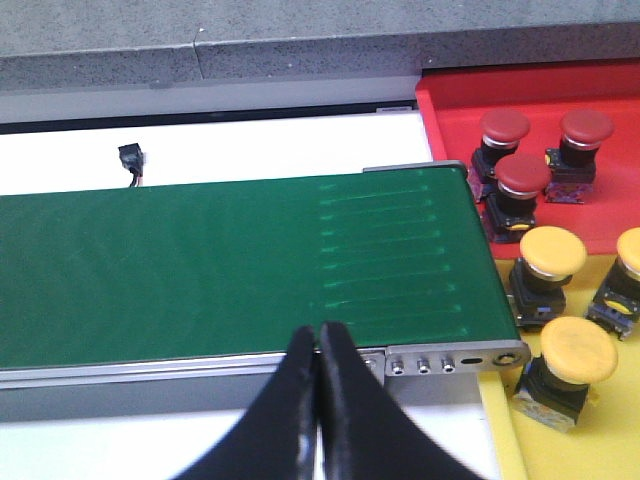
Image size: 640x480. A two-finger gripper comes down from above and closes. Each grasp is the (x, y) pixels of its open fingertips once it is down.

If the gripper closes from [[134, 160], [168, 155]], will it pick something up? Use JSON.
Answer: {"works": false, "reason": "finger_hits_object"}

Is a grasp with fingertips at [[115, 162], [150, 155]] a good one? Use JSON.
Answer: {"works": true}

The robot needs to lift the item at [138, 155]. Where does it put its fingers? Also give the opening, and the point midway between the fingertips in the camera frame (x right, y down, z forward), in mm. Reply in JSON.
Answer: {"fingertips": [[111, 165], [153, 158]], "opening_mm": 42, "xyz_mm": [-190, -68, 509]}

